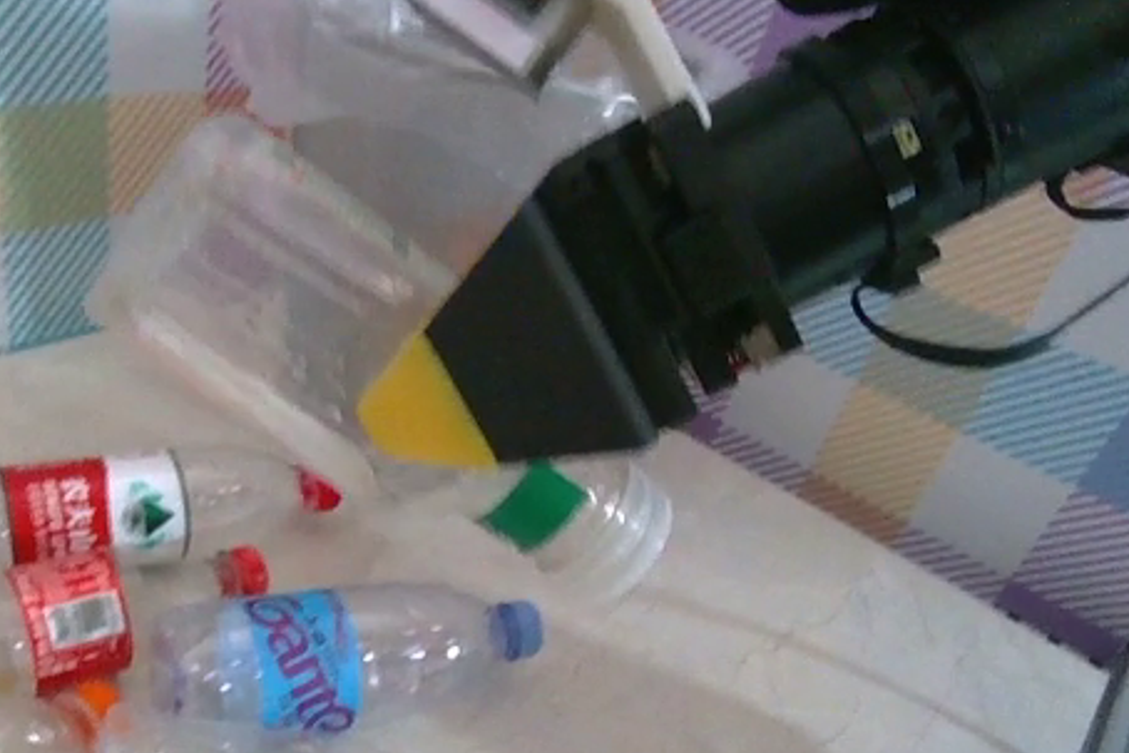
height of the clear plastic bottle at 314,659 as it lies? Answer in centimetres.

7.2 cm

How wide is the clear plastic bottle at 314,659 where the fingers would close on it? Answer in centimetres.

6.2 cm

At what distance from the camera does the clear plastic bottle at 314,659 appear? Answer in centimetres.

43.7 cm

